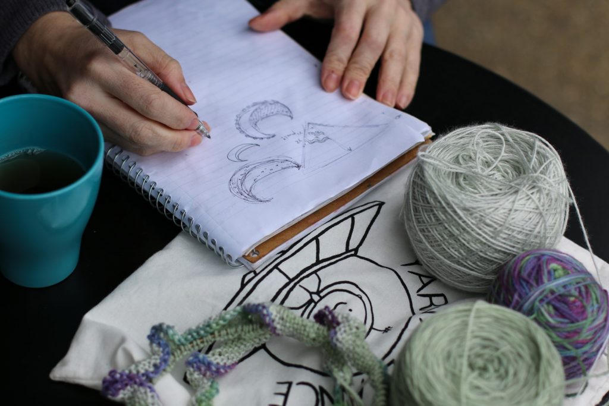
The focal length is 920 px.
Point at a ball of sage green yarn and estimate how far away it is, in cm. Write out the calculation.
Location: (483, 203)
Edges: (416, 255), (554, 149)
Span in the image = sqrt((554 - 416)^2 + (255 - 149)^2) = 174 px
Actual span ≈ 11.0 cm
Distance from the camera = focal length * actual span / span in the image = 920 * 11.0 / 174 = 58.2 cm
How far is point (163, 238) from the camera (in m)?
0.632
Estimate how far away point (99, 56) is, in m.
0.646
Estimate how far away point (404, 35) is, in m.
0.770
